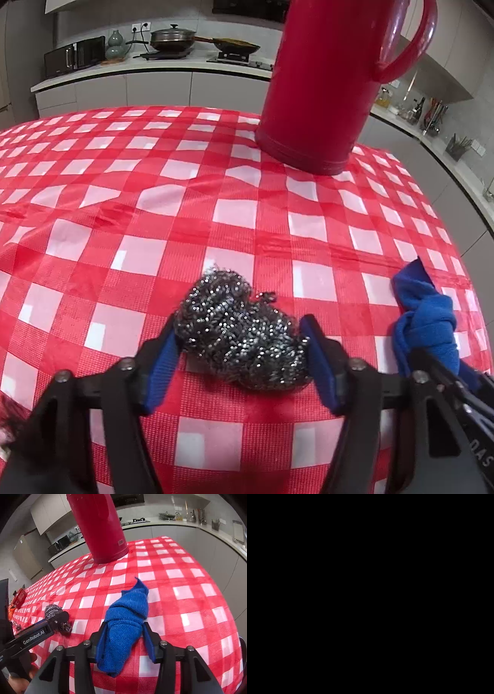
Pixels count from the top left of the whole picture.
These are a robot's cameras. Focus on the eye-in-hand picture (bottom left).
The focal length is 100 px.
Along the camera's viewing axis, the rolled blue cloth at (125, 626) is 106 millimeters out.
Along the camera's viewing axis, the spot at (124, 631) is 103 millimeters out.
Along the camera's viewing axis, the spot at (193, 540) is 1071 millimeters out.
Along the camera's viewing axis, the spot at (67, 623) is 150 millimeters out.
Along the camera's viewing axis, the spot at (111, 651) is 93 millimeters out.
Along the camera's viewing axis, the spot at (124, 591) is 170 millimeters out.
